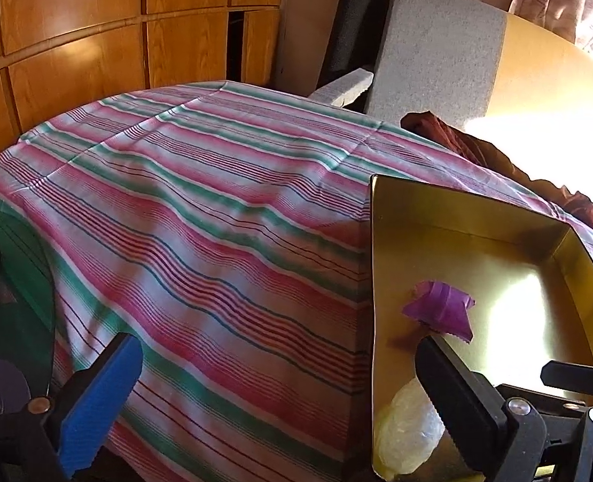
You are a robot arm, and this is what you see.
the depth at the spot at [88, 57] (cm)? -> Maybe 53.3 centimeters.
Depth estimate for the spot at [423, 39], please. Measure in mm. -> Roughly 828 millimeters from the viewpoint.
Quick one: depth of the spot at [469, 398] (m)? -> Roughly 0.073 meters.
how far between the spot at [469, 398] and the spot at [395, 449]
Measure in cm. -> approx 9.5 centimeters
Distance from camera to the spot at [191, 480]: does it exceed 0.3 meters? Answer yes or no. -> No.
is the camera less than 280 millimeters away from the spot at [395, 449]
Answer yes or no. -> Yes.
